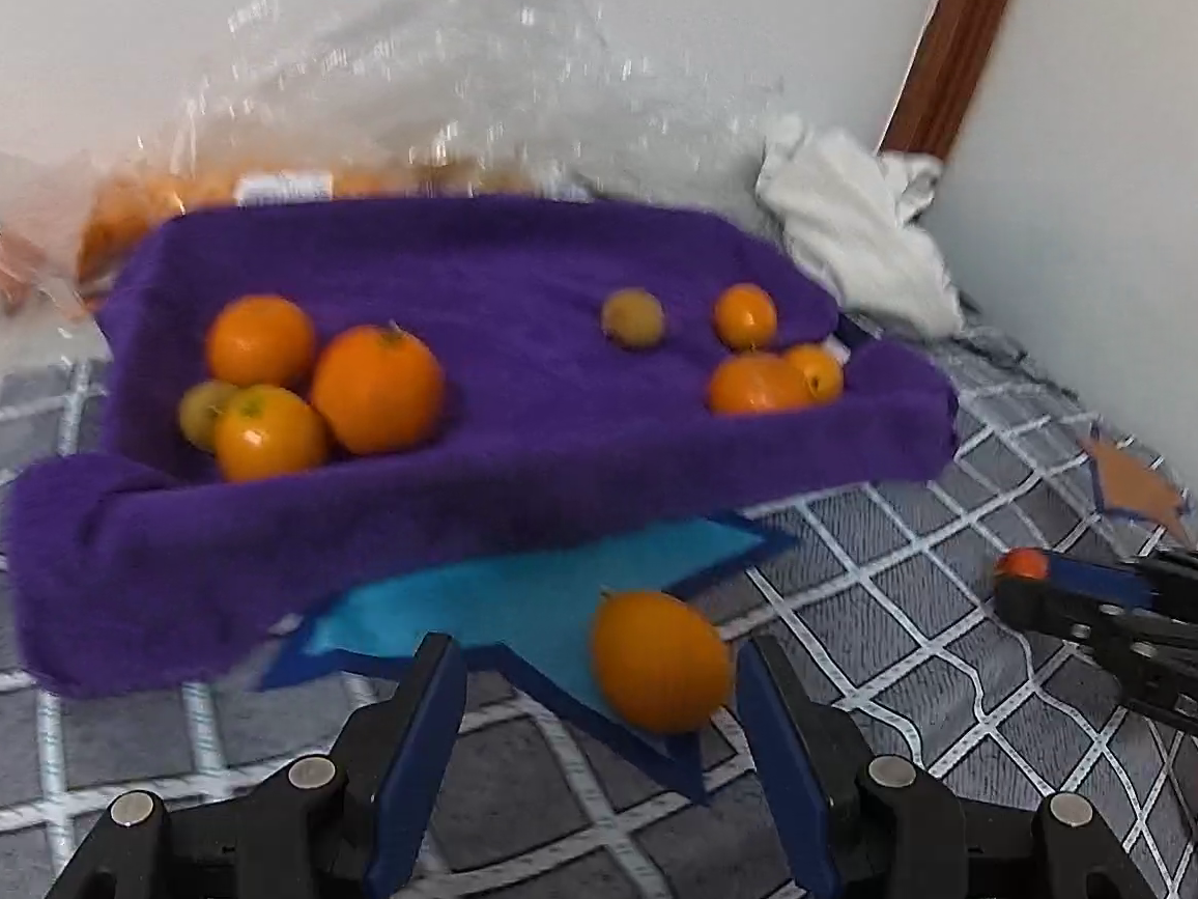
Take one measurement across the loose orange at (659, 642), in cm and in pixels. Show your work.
Real size ≈ 3.5 cm
Opposite edges: (656, 592), (666, 734)
Size in pixels = sqrt((666 - 656)^2 + (734 - 592)^2) = 142 px
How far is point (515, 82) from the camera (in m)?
0.372
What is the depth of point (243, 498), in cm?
13.1
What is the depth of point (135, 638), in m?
0.118
